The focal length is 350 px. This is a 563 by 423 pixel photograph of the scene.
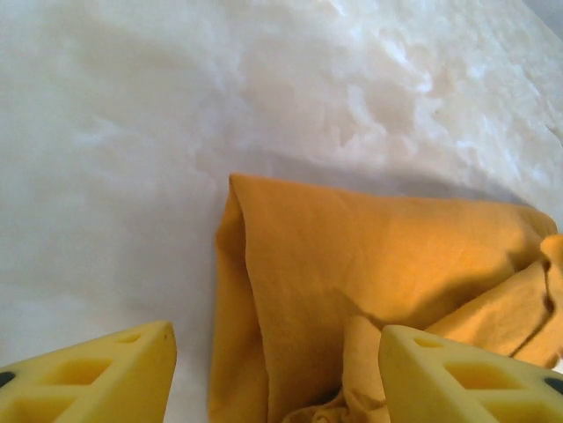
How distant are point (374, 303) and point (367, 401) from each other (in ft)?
0.126

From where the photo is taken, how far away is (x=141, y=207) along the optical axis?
0.444 ft

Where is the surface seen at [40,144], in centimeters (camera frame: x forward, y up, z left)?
(12.5, 2.5, 8.6)

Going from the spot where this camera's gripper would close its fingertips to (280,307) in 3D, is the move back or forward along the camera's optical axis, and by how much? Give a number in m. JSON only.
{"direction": "forward", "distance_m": 0.031}

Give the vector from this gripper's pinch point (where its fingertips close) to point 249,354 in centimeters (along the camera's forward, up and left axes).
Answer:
(3.9, -2.0, 1.1)

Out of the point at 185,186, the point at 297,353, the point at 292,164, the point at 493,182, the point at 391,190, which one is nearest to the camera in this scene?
the point at 297,353

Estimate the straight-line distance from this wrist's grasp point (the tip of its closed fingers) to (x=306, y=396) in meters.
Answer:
0.041

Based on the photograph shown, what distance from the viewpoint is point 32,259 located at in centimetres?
11.7

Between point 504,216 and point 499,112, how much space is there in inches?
4.63

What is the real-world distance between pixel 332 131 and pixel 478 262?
94 millimetres

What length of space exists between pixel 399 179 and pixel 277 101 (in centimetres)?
8.2

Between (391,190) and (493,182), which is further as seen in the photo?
(493,182)

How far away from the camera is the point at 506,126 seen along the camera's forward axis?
25.3 cm

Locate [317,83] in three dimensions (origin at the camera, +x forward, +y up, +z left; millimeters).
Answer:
(186, 71, -22)

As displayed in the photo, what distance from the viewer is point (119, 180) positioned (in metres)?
0.134

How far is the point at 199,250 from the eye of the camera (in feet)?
0.462

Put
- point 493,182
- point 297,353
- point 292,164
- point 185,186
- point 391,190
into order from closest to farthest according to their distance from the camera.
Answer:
point 297,353, point 185,186, point 292,164, point 391,190, point 493,182

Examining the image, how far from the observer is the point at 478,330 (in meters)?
0.135

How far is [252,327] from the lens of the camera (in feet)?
0.443

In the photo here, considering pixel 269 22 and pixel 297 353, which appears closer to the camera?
pixel 297 353

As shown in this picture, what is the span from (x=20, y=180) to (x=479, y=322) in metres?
0.180

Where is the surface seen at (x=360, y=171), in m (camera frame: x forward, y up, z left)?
(0.185, 0.023, -0.045)

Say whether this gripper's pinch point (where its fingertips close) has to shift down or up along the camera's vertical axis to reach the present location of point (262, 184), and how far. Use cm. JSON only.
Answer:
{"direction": "up", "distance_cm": 4.6}

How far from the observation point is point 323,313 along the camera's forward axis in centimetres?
12.7

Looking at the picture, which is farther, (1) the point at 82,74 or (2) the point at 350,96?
(2) the point at 350,96

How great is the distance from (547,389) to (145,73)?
16.4 cm

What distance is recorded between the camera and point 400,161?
0.199 metres
